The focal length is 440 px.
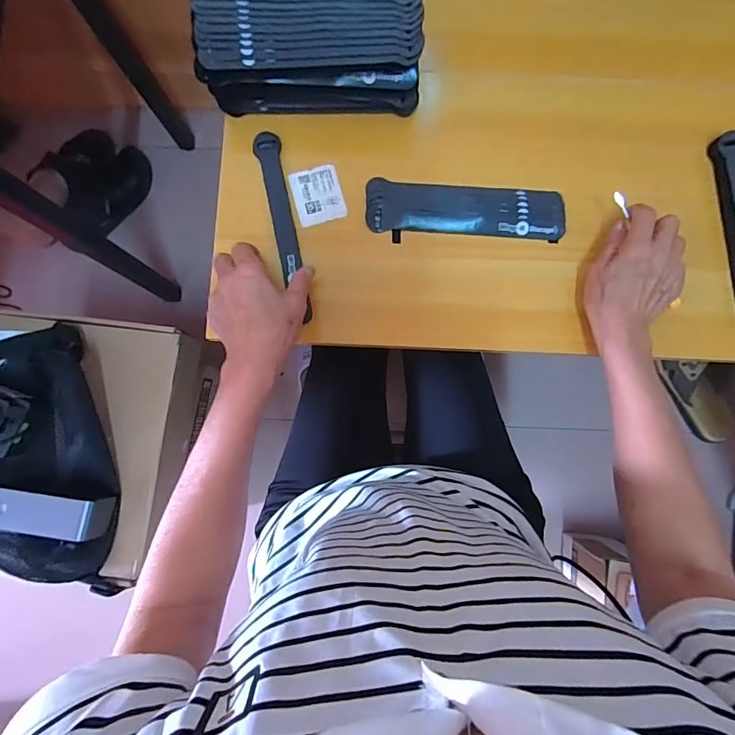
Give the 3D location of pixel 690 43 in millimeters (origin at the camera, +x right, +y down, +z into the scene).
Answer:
(365, -364, 481)

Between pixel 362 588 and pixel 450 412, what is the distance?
296 millimetres

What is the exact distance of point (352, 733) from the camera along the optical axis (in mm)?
149

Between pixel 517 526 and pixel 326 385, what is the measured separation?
275 millimetres

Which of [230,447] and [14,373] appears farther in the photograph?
[14,373]

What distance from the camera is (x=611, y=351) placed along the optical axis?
0.39m

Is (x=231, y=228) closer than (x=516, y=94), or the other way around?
(x=231, y=228)

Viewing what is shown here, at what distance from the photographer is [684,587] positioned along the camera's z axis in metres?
0.31

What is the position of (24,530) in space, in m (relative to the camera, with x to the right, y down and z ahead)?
(-0.394, 0.189, 0.517)

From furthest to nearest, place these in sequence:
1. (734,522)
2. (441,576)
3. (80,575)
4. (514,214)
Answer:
(734,522) → (80,575) → (514,214) → (441,576)

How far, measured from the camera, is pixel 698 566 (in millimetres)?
306

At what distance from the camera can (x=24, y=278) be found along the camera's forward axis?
1063mm

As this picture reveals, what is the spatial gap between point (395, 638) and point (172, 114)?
3.266ft

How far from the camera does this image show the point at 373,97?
1.434 feet

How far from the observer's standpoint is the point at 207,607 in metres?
0.32

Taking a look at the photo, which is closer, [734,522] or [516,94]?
[516,94]

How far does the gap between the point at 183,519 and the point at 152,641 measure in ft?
0.25

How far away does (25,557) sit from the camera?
0.53m

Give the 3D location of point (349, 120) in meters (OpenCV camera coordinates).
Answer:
(-0.019, -0.288, 0.515)

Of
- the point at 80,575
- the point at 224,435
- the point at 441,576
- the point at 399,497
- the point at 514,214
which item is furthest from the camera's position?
the point at 80,575

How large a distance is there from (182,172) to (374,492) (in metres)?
0.92

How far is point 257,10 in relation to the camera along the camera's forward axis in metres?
0.40

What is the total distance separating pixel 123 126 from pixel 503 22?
898mm
